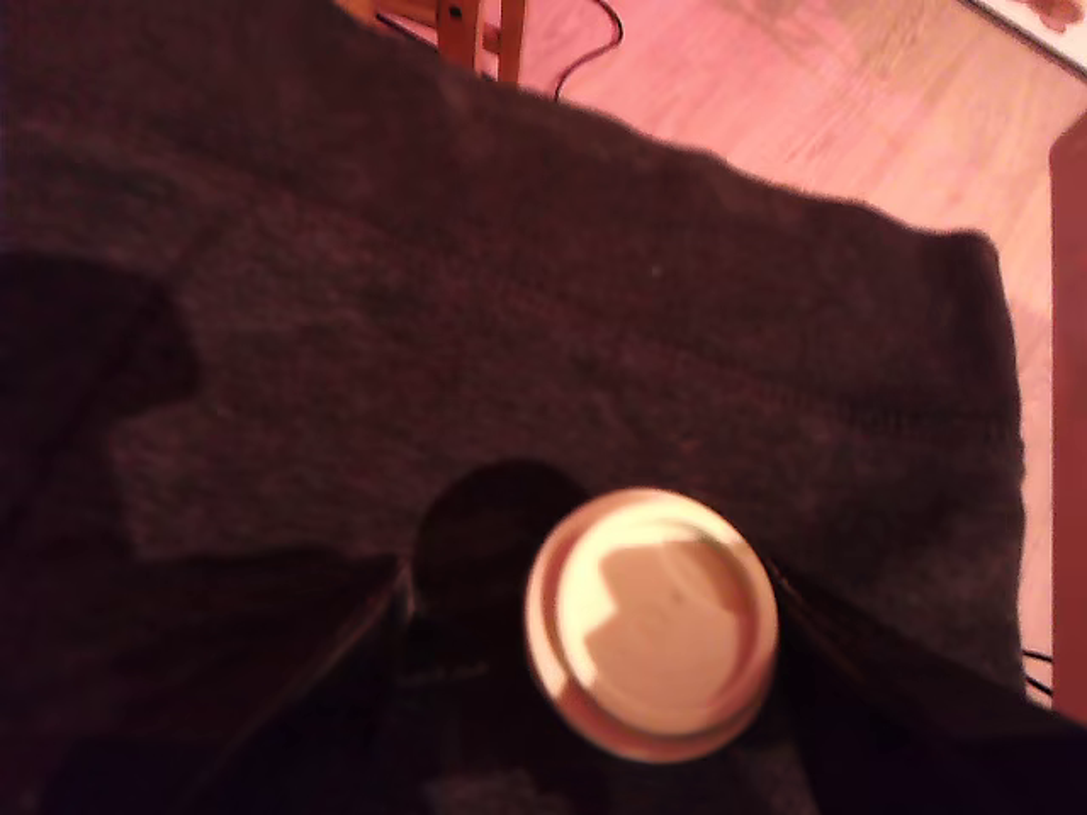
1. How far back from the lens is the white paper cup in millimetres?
Approximately 103 mm.
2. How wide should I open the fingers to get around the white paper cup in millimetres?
Approximately 34 mm.
